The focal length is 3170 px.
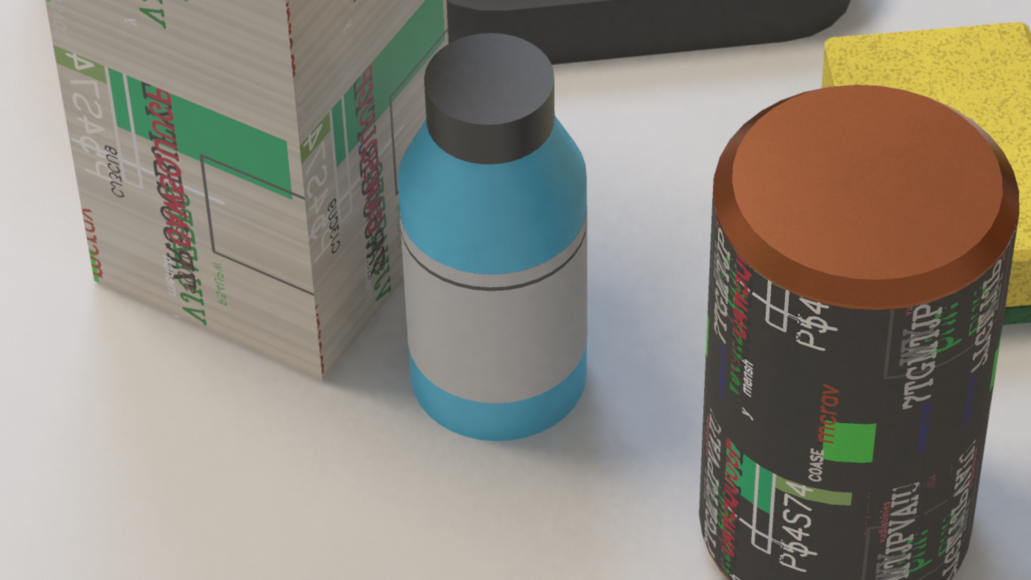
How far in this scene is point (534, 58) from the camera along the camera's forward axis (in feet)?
2.40

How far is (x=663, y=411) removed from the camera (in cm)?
79.7

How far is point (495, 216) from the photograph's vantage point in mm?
734

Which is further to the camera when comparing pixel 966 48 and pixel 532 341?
pixel 966 48

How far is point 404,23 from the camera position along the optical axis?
76.7 centimetres

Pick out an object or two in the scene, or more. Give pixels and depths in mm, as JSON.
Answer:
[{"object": "can", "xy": [852, 336], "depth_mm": 670}]

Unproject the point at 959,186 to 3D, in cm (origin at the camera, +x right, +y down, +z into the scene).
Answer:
(9.5, -2.2, 67.9)

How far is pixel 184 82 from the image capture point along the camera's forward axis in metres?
0.75

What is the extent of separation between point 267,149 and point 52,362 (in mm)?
101

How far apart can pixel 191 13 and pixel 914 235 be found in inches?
6.95

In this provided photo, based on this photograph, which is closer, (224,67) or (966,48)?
(224,67)

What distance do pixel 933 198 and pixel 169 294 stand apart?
226 millimetres

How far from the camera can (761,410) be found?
2.298 feet

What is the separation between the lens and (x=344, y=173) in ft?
2.52

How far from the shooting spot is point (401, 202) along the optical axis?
2.460 feet

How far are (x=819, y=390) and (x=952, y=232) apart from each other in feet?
0.15

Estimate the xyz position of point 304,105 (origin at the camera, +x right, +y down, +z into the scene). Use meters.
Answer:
(-0.049, -0.043, 0.735)

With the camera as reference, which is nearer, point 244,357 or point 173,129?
point 173,129
